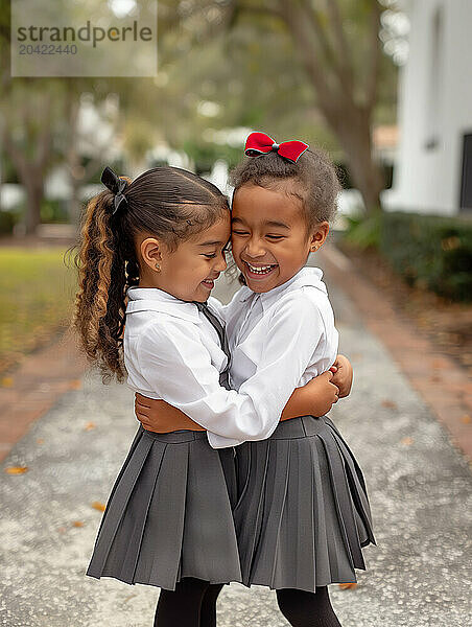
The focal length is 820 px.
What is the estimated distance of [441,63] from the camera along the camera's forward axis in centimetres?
1366

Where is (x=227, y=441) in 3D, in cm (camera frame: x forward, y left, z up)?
(184, 2, -29)

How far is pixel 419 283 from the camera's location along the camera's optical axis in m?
10.2

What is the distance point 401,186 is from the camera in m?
16.9

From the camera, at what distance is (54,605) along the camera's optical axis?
266cm

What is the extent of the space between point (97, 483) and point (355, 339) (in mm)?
3847

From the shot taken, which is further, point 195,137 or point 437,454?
point 195,137

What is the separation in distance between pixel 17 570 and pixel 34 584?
14 centimetres

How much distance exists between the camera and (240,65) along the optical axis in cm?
2391

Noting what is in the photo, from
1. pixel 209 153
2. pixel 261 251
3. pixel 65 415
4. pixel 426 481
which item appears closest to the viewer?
pixel 261 251

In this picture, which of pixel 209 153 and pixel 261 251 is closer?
pixel 261 251

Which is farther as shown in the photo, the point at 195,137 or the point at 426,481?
the point at 195,137

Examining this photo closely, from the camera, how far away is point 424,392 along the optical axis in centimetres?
530

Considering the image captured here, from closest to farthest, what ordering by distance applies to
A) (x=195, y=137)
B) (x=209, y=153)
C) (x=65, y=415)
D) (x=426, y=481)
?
(x=426, y=481)
(x=65, y=415)
(x=195, y=137)
(x=209, y=153)

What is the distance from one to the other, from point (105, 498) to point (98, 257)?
6.20 feet

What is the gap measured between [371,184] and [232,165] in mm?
14061

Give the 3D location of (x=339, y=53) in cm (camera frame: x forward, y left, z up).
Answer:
(1538, -194, 485)

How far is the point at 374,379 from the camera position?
5.69m

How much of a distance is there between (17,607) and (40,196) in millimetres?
22190

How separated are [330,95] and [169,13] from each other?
3509 mm

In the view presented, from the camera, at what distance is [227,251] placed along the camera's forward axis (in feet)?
6.53

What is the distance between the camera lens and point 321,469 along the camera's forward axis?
6.46ft

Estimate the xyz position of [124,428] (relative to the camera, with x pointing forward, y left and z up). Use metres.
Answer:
(4.55, 0.62, -0.64)
